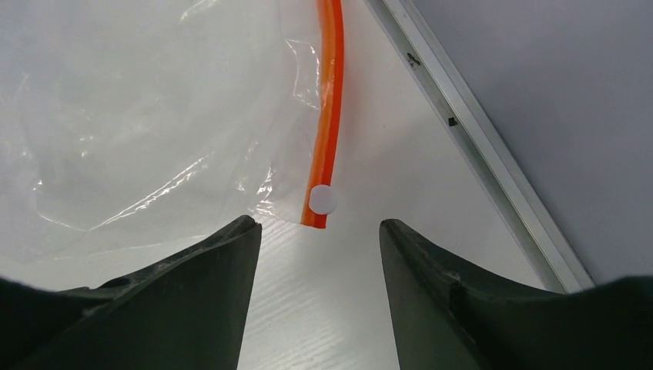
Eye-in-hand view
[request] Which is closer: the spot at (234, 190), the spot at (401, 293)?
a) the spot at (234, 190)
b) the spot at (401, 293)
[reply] b
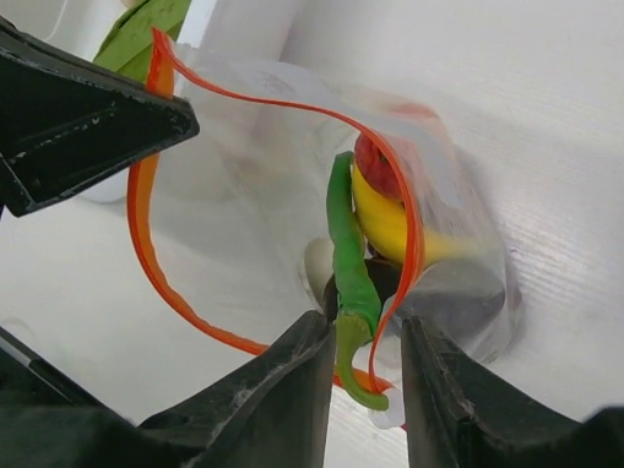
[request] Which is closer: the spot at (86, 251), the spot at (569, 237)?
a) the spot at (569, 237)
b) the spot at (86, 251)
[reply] a
